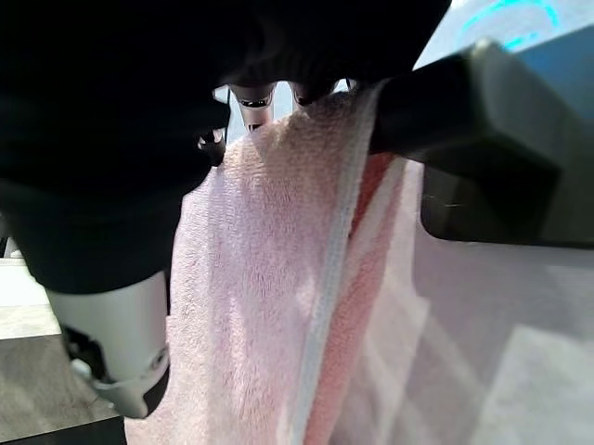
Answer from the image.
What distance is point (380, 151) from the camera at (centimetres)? 10.3
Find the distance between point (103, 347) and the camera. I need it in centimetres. 7.0
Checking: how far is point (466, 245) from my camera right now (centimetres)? 15.8
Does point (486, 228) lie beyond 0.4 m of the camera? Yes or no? no
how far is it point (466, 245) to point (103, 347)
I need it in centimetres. 16.8
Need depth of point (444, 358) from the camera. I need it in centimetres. 15.9
